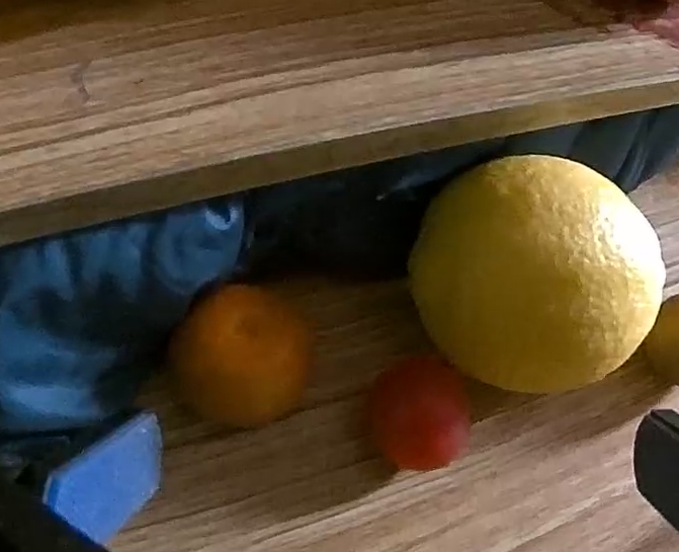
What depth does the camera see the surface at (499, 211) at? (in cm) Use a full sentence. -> The surface at (499, 211) is at a depth of 15.7 centimeters.
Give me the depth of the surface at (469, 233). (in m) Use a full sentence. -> In camera coordinates, the surface at (469, 233) has a depth of 0.159 meters.
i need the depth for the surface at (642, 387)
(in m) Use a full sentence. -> In camera coordinates, the surface at (642, 387) has a depth of 0.197 meters.
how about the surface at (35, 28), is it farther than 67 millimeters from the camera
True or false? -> true
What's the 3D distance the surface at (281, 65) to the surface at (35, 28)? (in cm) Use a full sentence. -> The distance from the surface at (281, 65) to the surface at (35, 28) is 5.0 centimeters.
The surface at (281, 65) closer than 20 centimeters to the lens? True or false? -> true
